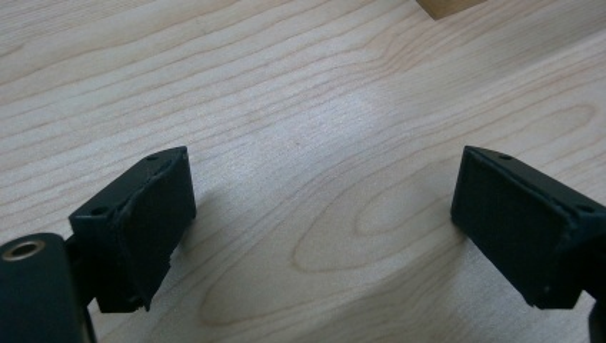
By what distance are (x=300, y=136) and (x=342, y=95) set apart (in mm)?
24

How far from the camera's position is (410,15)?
0.445 ft

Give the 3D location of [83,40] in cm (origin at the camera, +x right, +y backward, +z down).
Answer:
(-8.9, -12.5, -5.3)

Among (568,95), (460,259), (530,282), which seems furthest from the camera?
(568,95)

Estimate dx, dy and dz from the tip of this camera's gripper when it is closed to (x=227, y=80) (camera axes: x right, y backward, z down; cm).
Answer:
(-3.9, -0.6, -4.1)

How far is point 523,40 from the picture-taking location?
5.16 inches

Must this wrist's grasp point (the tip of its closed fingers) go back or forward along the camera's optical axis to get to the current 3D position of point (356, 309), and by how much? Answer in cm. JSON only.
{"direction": "back", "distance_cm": 2.6}

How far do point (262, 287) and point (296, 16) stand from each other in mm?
111

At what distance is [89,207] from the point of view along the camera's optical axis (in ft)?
0.197

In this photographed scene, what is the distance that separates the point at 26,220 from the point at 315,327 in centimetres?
9.4

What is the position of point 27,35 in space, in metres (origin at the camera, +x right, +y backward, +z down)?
(-0.112, -0.126, -0.056)

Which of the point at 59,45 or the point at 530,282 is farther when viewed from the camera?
the point at 59,45

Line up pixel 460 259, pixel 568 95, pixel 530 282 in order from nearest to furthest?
pixel 530 282, pixel 460 259, pixel 568 95

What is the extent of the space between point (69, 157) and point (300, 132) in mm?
79

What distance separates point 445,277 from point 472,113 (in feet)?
0.204

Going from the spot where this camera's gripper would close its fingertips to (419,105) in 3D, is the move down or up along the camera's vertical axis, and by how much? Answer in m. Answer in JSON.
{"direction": "up", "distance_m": 0.031}

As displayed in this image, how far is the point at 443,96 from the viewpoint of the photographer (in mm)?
118

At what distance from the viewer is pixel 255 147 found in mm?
108

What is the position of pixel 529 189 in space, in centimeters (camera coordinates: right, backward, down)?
(4.9, -6.6, 0.4)

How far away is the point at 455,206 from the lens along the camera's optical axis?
0.316 ft

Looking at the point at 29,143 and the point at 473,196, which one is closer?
the point at 473,196

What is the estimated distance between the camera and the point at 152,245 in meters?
0.069

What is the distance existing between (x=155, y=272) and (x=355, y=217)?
5.8 centimetres

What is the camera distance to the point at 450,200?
0.331ft

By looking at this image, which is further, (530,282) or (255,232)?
(255,232)

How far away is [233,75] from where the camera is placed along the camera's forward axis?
120 mm

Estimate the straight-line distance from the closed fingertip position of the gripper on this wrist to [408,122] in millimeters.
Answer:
37
